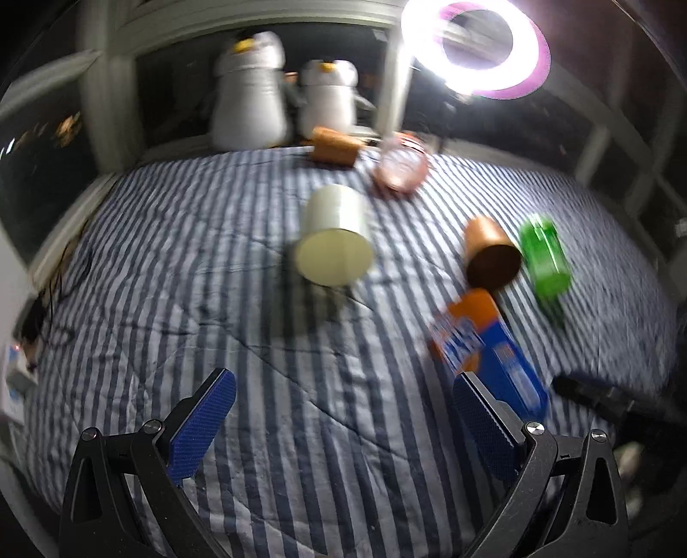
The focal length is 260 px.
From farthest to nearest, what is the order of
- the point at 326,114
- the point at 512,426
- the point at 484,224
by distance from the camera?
the point at 326,114
the point at 484,224
the point at 512,426

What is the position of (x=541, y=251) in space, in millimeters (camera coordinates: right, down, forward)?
(266, -55, 284)

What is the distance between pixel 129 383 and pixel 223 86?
533mm

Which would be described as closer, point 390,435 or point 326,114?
point 390,435

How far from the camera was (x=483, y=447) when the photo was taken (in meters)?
0.08

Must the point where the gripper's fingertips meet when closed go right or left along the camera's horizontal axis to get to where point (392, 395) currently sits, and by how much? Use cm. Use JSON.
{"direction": "right", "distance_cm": 4.0}

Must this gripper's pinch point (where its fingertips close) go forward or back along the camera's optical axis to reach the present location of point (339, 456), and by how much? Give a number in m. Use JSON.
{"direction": "forward", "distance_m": 0.041}

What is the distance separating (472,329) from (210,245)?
29.8 cm

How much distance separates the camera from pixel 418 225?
1.162 ft

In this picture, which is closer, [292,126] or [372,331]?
[372,331]

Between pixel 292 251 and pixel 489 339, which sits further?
pixel 292 251

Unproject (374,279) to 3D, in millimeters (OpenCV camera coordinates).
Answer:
(31, -13, 283)

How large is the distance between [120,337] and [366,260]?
0.28m

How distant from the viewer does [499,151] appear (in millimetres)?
668

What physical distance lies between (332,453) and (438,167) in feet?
1.78

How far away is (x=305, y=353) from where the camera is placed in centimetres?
22.4

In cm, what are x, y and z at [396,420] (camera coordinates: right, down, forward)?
(4.2, 10.3, 19.3)

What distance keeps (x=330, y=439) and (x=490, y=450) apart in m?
0.14

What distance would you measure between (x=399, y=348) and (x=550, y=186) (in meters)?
0.71

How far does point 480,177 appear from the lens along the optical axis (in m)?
0.50

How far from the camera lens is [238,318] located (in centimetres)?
23.8

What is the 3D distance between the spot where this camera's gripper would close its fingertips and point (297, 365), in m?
0.10

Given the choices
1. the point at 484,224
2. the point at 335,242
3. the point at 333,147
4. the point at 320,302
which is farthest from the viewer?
the point at 333,147

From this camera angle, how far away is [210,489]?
140 mm

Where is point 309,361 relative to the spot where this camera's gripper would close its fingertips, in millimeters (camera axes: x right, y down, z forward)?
(-30, 24, 89)

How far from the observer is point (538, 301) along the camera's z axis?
0.29 metres

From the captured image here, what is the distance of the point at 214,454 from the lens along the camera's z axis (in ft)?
0.52
